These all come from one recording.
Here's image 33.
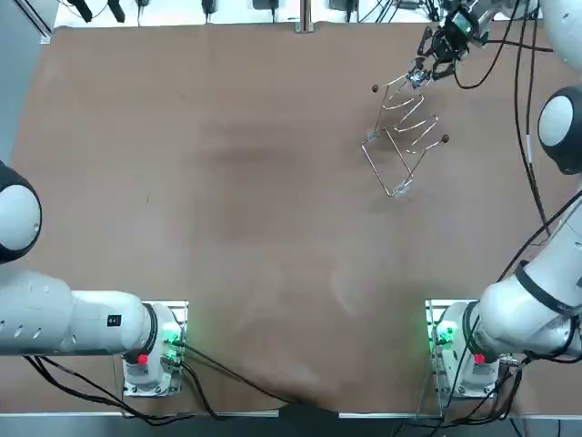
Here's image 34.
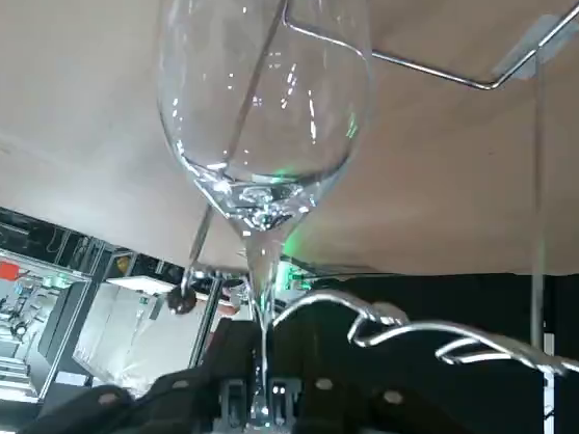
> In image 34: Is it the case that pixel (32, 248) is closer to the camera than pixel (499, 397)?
no
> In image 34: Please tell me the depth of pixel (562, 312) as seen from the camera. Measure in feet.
approx. 3.9 ft
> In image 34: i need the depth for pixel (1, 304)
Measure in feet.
approx. 15.5 ft
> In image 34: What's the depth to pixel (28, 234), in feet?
approx. 14.6 ft
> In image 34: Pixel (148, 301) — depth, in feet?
approx. 12.4 ft
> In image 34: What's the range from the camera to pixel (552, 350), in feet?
approx. 3.9 ft
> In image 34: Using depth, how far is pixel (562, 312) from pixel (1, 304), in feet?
approx. 18.1 ft
